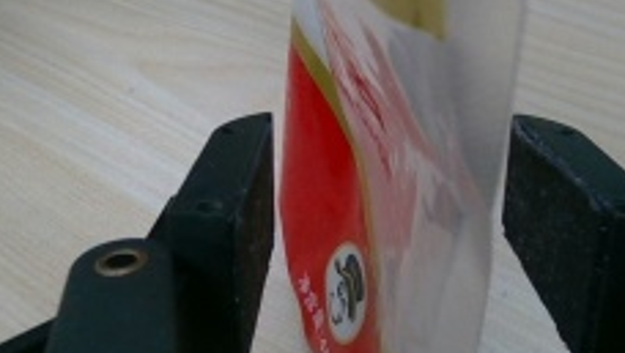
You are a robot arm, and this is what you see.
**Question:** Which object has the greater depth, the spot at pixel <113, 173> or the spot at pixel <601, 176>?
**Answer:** The spot at pixel <113, 173>.

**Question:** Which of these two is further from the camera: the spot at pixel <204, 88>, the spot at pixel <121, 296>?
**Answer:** The spot at pixel <204, 88>.

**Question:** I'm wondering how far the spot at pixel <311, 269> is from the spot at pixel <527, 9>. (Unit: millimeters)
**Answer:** About 174 millimeters.

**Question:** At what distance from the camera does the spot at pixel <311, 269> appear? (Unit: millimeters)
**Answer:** About 150 millimeters.

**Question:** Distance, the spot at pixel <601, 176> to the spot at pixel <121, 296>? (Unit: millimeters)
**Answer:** About 61 millimeters.

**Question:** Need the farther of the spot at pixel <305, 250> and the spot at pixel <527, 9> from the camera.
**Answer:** The spot at pixel <527, 9>.

